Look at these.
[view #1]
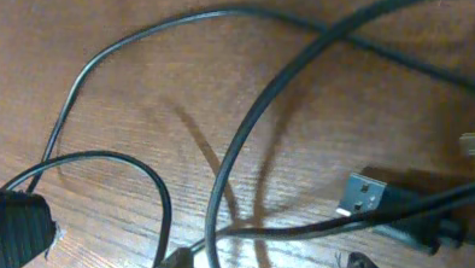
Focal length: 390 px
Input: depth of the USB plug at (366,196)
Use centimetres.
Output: 11.4 cm
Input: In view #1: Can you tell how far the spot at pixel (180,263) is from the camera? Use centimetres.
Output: 8.4 cm
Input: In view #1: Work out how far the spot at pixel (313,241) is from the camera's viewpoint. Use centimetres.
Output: 13.2 cm
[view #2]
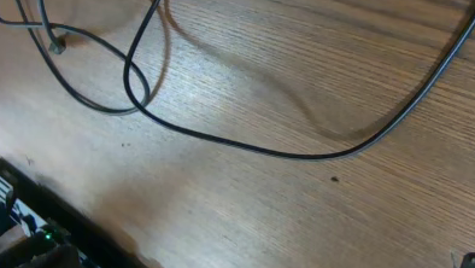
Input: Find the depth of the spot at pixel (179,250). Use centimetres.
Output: 38.2 cm
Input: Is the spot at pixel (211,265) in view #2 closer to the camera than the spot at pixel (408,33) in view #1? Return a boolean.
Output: false
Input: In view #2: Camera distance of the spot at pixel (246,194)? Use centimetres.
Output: 28.5 cm
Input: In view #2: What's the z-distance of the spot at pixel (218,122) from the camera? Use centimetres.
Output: 27.3 cm
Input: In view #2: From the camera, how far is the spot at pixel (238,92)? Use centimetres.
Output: 25.0 cm
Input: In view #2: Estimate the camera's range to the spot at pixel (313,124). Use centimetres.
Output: 22.2 cm
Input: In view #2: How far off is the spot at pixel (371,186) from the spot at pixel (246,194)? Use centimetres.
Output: 10.0 cm
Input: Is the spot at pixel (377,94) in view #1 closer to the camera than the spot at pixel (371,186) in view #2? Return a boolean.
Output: true
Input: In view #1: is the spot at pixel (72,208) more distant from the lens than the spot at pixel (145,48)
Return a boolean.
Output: true
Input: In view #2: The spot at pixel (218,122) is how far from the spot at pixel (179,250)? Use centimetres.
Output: 16.6 cm
